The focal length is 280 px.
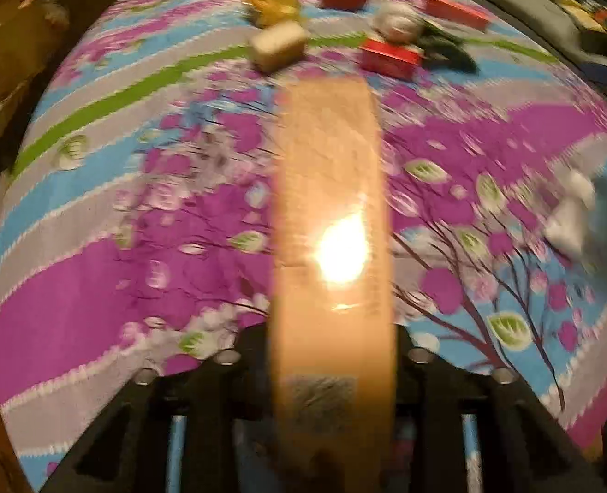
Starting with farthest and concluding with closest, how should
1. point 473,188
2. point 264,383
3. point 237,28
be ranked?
point 237,28
point 473,188
point 264,383

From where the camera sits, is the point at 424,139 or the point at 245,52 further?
the point at 245,52

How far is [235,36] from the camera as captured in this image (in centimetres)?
24.5

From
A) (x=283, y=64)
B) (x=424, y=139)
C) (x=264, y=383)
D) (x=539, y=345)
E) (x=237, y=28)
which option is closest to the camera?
(x=264, y=383)

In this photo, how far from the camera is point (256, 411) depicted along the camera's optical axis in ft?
0.23

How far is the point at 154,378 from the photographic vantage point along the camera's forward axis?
71mm

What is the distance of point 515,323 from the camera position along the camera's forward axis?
0.369 ft

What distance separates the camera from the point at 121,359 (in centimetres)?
10.9

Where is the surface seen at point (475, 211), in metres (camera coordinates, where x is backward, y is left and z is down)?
(-0.143, -0.100, -0.020)

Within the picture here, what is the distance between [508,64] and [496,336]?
406 mm

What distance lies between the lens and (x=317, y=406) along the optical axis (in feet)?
0.23

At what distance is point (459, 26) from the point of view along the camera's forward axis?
32.1 cm

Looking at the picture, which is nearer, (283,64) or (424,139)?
(424,139)

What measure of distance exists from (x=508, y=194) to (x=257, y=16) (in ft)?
1.04

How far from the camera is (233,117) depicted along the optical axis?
18.0 cm

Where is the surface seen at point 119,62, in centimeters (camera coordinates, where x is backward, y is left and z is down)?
(-23.9, 23.6, -22.1)

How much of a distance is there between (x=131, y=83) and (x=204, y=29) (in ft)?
0.41

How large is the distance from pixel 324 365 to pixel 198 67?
268 millimetres

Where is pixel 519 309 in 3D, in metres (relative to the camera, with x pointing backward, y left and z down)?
(-0.116, -0.113, 0.035)

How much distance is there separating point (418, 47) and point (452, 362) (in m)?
0.28

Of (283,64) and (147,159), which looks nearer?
(147,159)

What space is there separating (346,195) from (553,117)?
0.34 meters

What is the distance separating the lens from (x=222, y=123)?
0.18 metres
